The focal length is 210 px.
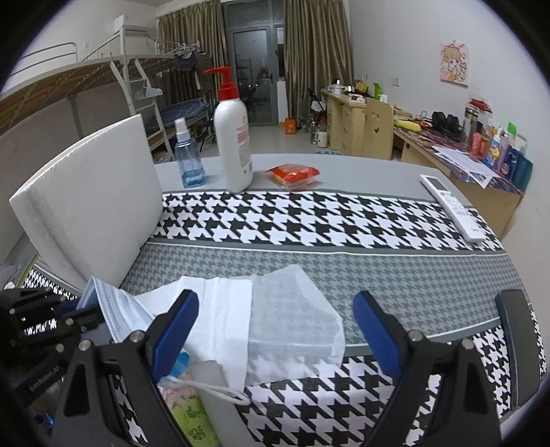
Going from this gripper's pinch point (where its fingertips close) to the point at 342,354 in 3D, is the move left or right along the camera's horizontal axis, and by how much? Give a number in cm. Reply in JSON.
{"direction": "right", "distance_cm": 5.2}

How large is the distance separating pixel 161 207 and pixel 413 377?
332 mm

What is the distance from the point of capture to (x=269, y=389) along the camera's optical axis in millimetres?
127

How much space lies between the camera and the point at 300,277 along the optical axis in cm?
20.3

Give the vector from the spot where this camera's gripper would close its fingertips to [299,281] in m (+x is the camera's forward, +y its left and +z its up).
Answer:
(0.071, -0.022, -0.010)

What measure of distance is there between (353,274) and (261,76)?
393.1 centimetres

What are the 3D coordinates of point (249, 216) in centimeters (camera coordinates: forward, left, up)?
(28.3, 3.5, 2.4)

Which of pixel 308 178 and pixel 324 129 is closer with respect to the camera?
pixel 308 178

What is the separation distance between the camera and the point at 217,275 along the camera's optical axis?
212 millimetres

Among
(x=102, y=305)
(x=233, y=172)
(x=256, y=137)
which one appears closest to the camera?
(x=102, y=305)

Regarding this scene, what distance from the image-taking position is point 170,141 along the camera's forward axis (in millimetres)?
2528

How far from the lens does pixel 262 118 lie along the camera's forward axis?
3.478 meters

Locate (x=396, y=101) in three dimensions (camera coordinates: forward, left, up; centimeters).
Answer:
(152.1, -118.8, 130.4)

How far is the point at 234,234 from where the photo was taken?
25.7cm

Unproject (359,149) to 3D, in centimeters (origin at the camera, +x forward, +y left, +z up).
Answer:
(156.0, -69.5, 71.0)

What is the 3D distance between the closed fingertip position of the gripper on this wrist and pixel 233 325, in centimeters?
7.0

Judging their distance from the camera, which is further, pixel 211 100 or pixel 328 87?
pixel 211 100

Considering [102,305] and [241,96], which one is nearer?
[102,305]

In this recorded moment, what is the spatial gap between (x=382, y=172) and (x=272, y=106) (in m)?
3.652

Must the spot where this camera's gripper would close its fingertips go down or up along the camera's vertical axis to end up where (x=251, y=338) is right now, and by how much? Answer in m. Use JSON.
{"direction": "down", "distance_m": 0.051}

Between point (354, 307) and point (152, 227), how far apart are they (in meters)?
0.276

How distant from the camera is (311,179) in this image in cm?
32.8

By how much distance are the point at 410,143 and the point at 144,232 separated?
2.870 ft

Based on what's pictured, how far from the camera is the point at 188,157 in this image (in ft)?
1.076

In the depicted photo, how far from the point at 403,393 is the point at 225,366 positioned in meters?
0.138

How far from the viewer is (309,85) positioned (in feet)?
9.318

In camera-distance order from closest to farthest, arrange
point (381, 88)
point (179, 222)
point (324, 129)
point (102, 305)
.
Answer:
1. point (102, 305)
2. point (179, 222)
3. point (381, 88)
4. point (324, 129)
